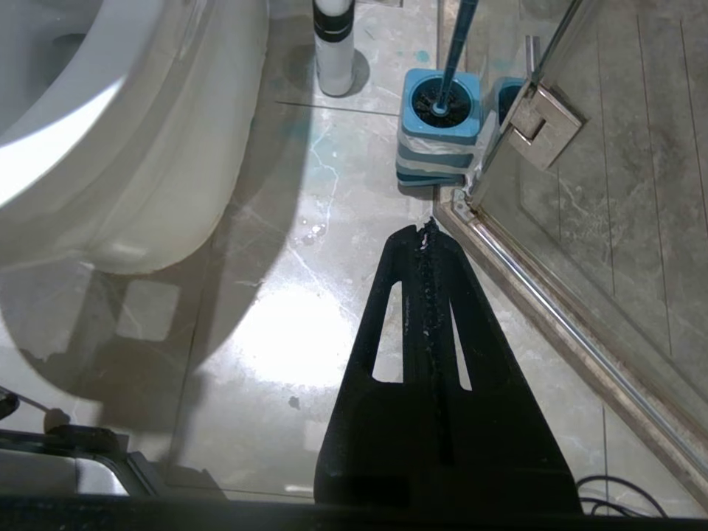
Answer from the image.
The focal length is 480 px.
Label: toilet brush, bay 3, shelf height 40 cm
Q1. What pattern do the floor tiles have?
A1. The floor tiles have a marble-like pattern with pale veins.

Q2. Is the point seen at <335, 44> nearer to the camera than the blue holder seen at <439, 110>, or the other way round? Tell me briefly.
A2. The blue holder, by the look of it.

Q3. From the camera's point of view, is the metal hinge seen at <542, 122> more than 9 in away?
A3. Yes

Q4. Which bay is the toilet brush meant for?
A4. Bay 3

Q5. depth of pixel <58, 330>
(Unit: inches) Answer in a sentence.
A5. The camera is 26.9 in from pixel <58, 330>.

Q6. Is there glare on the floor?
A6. Yes, a bright patch of glare.

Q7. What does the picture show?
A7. A black gripper is over a shiny tiled bathroom floor, with a toilet on the left, a blue brush holder at the back and a glass shower door on the right.

